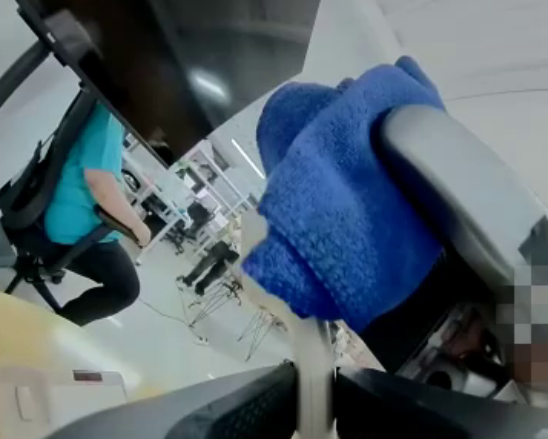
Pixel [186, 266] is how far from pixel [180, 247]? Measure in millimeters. 601 millimeters
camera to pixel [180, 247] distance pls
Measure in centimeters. 429.6 centimeters
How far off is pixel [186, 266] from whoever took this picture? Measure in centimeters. 383.0 centimeters
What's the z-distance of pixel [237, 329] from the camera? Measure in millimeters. 2996 millimeters
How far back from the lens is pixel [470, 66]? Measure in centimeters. 121.6 centimeters
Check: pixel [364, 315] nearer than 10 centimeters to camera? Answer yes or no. yes
